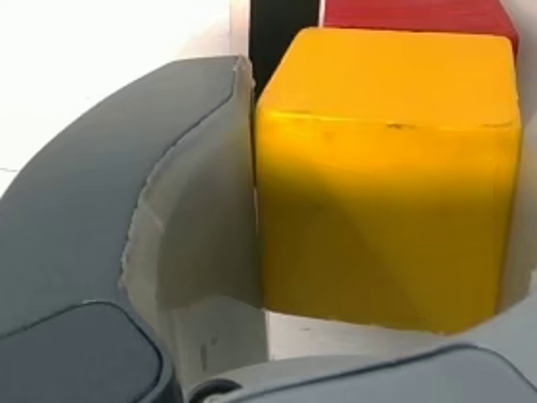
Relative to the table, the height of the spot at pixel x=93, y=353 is 14 cm.
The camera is 19 cm above the table.
